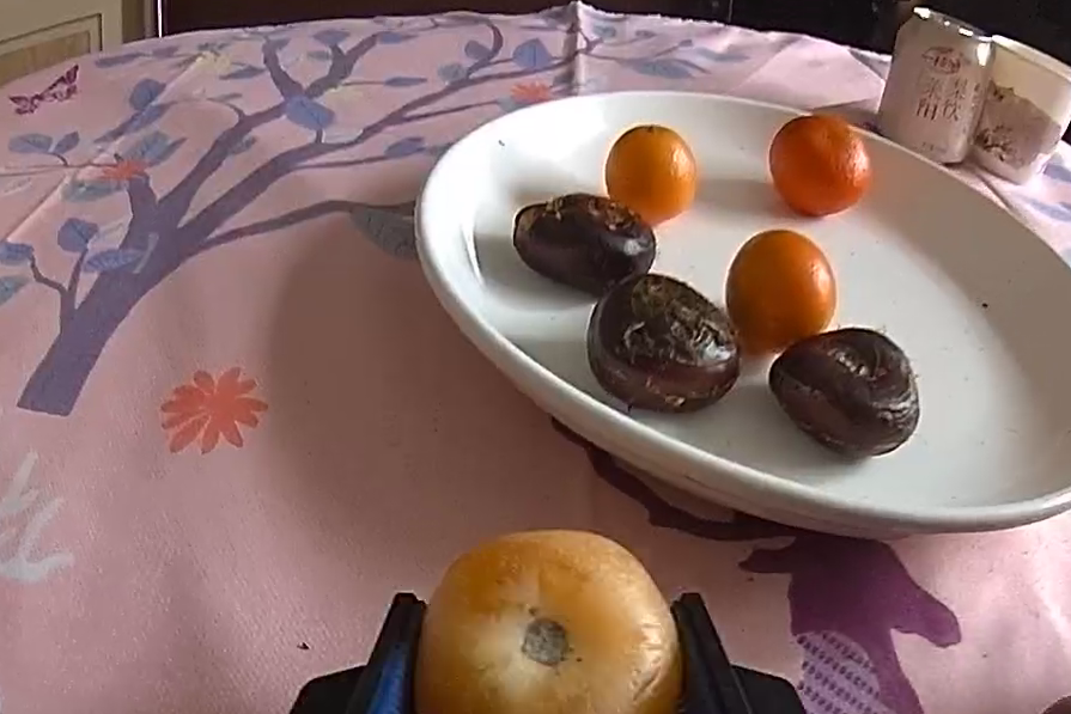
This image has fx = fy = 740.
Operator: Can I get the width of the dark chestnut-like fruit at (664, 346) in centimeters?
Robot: 4.1 centimetres
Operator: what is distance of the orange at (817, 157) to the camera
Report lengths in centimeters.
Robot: 27.5 centimetres
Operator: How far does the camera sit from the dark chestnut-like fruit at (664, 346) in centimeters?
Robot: 18.7 centimetres
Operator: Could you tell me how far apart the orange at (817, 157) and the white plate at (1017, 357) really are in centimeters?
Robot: 11.5 centimetres
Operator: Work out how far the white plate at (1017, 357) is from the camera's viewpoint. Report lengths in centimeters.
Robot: 23.7 centimetres
